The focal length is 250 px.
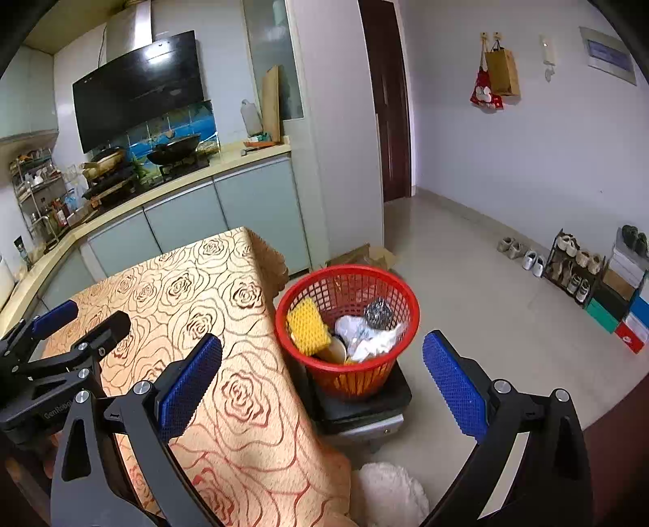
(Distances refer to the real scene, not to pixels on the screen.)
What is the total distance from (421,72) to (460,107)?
1.633 ft

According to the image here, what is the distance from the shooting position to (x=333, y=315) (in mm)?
476

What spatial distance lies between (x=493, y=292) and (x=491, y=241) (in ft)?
1.924

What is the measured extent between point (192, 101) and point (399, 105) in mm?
1697

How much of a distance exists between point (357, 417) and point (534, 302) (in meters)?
1.313

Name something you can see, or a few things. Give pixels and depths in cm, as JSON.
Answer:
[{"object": "red basket", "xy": [283, 307], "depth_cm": 37.2}]

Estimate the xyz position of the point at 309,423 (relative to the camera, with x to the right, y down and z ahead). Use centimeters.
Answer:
(-1.4, 16.4, 22.4)

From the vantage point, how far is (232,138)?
4.626 ft

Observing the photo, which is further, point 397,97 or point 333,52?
point 397,97

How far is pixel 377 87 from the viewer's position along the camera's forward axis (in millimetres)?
1675

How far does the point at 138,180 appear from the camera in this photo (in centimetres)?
118.2

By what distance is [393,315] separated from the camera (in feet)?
1.257

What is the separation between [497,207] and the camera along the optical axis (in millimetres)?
1564

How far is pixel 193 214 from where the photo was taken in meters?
1.037

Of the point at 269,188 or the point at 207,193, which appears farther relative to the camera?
the point at 269,188

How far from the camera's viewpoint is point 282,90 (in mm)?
935

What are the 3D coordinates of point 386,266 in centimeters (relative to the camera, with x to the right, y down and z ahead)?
(30.5, 0.3, 115.7)

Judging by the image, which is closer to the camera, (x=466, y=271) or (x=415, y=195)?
(x=466, y=271)
